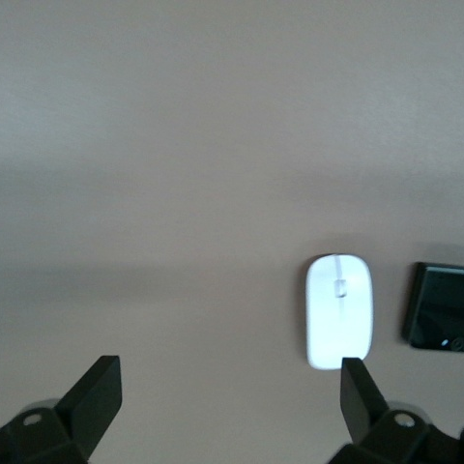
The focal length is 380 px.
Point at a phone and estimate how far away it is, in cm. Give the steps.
Pixel: (449, 307)
Edge pixels: (440, 350), (457, 266)
Size in the image = √((457 − 440)² + (350 − 266)²) = 86 px
Physical size ≈ 8.5 cm
Distance from the camera = focal length × physical size ÷ size in the image = 380 × 8.5 ÷ 86 = 37.6 cm
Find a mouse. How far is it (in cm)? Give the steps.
Pixel: (339, 310)
Edge pixels: (306, 312), (373, 311)
Size in the image = √((373 − 306)² + (312 − 311)²) = 67 px
Physical size ≈ 6.0 cm
Distance from the camera = focal length × physical size ÷ size in the image = 380 × 6.0 ÷ 67 = 34.0 cm
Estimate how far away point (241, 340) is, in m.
0.351
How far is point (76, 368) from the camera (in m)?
0.343
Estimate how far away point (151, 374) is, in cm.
35.1
